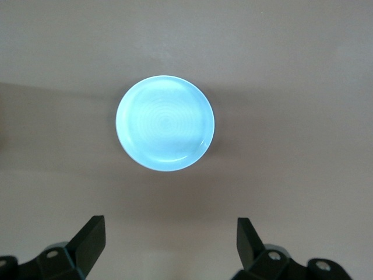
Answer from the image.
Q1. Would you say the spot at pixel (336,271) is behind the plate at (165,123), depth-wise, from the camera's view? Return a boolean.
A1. false

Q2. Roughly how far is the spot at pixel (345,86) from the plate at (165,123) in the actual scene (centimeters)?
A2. 34.6 centimeters

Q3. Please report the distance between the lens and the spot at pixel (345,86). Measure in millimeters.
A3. 421 millimeters

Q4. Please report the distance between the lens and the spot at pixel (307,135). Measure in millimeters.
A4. 451 millimeters

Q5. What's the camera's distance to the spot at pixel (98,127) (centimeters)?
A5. 44.4 centimeters

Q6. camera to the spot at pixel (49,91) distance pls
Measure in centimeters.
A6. 42.1 centimeters

